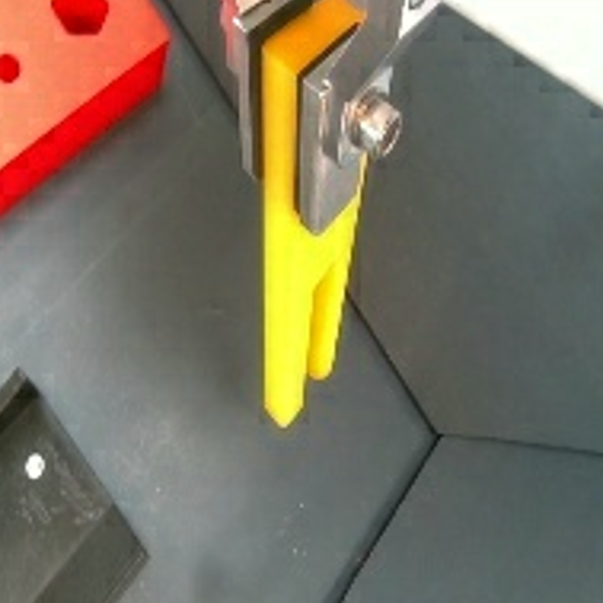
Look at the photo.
Q1. Depth to the spot at <461, 311>, please.
A) 22.1 centimetres B) 38.2 centimetres
A1. B

Q2. The spot at <336, 157> is less than 20 centimetres from camera, true?
A) No B) Yes
A2. B

Q3. Compute the depth of the spot at <521, 266> in camera coordinates.
A) 4.6 centimetres B) 36.2 centimetres C) 9.1 centimetres D) 18.1 centimetres
A3. B

Q4. The spot at <531, 521> is how far from the camera?
A) 36.5 centimetres B) 98.6 centimetres C) 60.0 centimetres D) 22.2 centimetres
A4. A

Q5. The spot at <521, 266> from the spot at <11, 483>, distance?
A) 59.8 centimetres B) 35.4 centimetres C) 20.9 centimetres D) 12.4 centimetres
A5. B

Q6. Estimate the camera's range to the spot at <556, 237>.
A) 167.2 centimetres B) 35.1 centimetres C) 76.6 centimetres
A6. B

